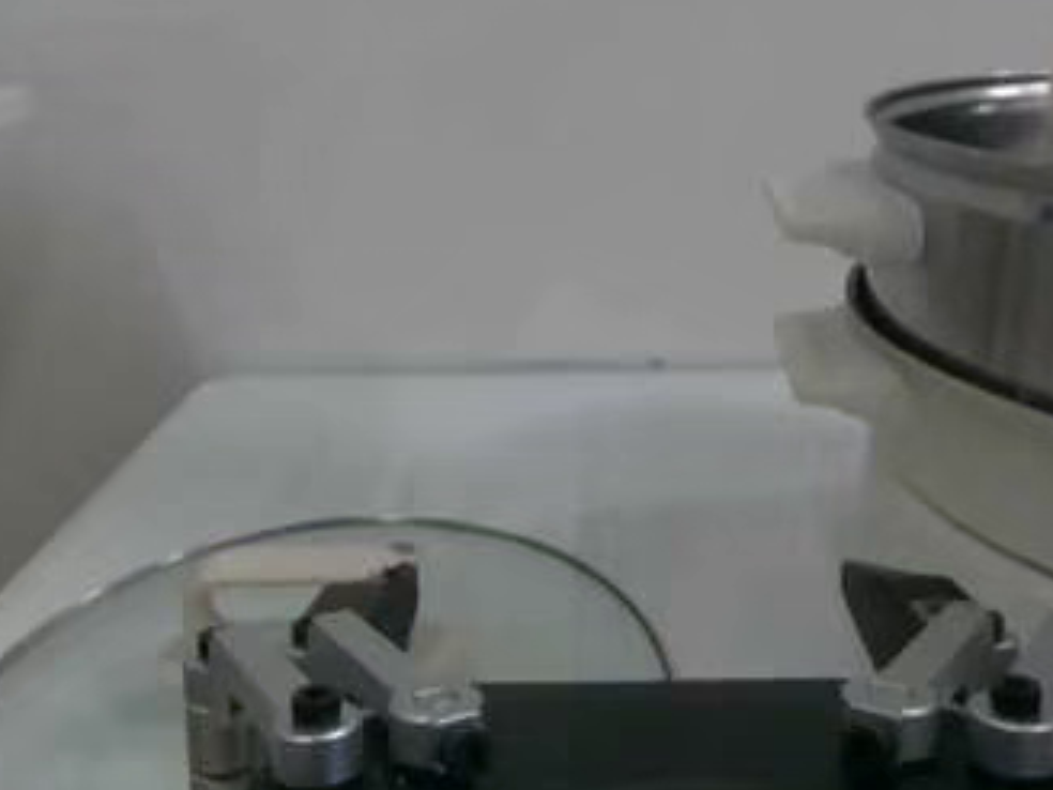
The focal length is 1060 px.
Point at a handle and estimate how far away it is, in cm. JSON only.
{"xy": [842, 210], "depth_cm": 36.1}
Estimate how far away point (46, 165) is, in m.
0.713
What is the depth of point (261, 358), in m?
0.754
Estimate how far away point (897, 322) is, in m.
0.376
